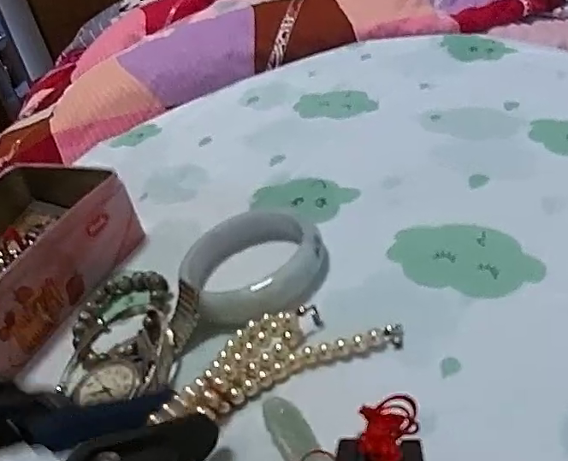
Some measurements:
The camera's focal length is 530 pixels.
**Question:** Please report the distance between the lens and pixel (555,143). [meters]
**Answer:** ~0.264 meters

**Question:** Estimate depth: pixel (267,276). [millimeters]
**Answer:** ~229 millimeters

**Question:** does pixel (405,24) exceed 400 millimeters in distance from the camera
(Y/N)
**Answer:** Y

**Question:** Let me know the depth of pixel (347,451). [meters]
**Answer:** ~0.106 meters

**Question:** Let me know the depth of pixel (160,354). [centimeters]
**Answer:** ~21.3 centimeters

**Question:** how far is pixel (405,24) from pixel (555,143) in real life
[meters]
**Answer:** ~0.725 meters

